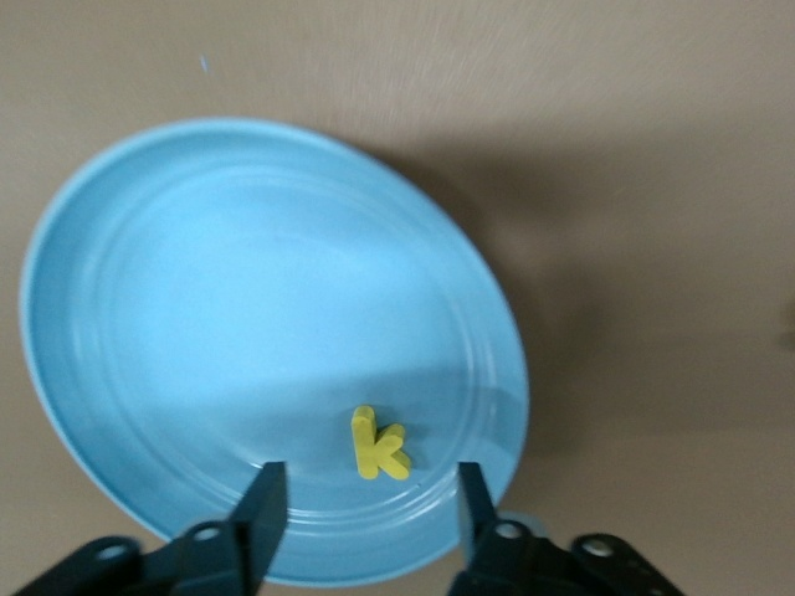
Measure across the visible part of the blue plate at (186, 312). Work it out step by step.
Actual size ≈ 19.3 cm
Opposite edges: (28, 253), (522, 448)
Size in pixels = √((522 - 28)² + (448 - 253)²) = 531 px
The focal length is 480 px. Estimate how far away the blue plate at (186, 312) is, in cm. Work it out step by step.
Distance = focal length · actual size / size in pixels = 480 · 19.3 / 531 = 17.4 cm
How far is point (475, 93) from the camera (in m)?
0.156
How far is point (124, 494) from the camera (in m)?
0.214
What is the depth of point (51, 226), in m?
0.170
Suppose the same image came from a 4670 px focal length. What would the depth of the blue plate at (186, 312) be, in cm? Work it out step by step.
Distance = focal length · actual size / size in pixels = 4670 · 19.3 / 531 = 169.7 cm
